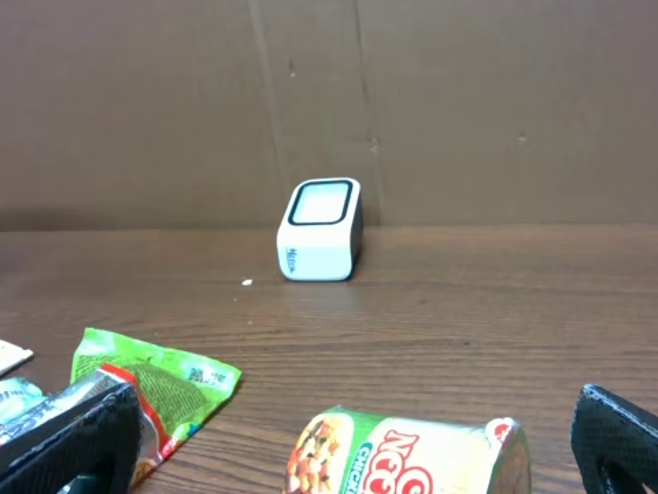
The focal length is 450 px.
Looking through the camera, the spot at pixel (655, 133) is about 48.9 centimetres away.
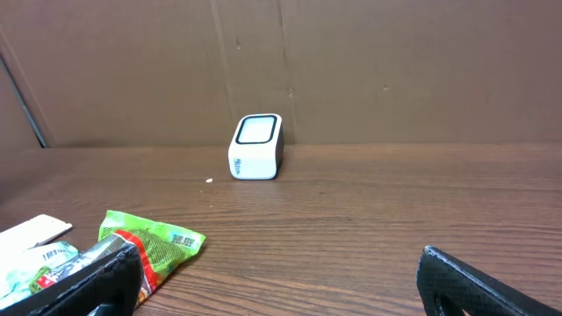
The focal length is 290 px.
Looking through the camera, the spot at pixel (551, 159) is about 47.0 centimetres away.
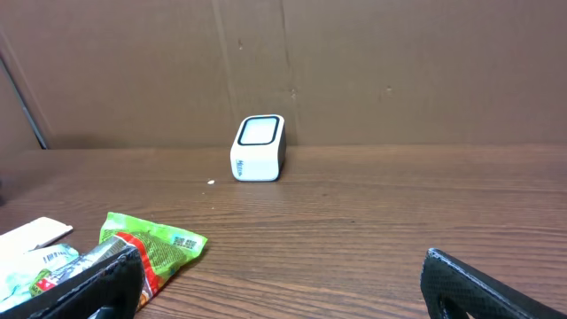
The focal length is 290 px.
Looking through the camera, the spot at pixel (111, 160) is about 73.2 centimetres away.
